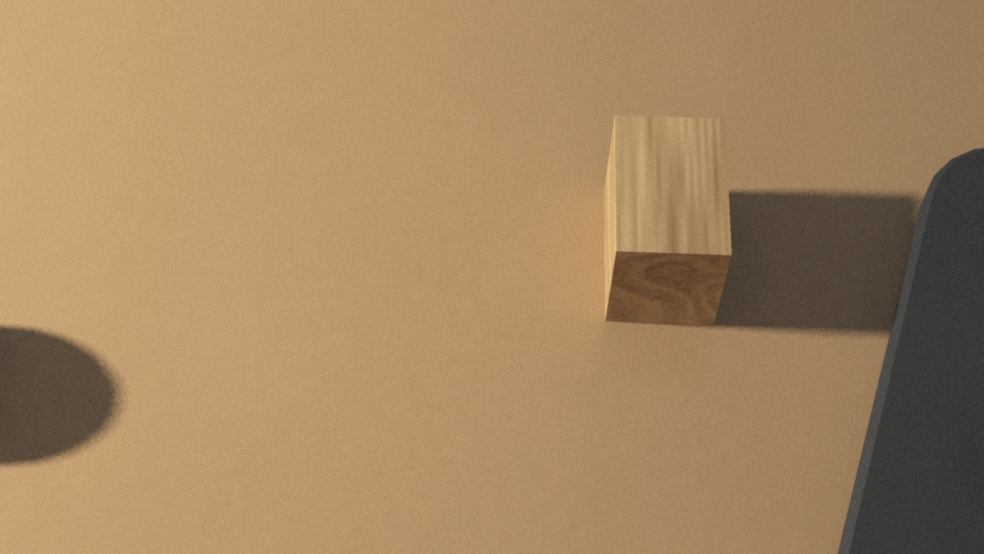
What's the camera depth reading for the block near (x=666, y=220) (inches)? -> around 19.4 in
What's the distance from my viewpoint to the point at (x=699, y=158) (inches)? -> around 19.8 in
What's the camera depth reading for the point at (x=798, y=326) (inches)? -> around 20.5 in
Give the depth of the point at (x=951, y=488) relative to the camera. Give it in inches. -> around 19.1 in
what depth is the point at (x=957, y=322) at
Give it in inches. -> around 20.1 in
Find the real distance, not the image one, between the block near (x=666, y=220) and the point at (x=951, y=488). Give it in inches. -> around 3.9 in
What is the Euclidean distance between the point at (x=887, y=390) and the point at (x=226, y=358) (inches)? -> around 7.0 in
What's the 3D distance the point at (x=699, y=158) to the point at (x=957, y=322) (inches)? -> around 3.3 in
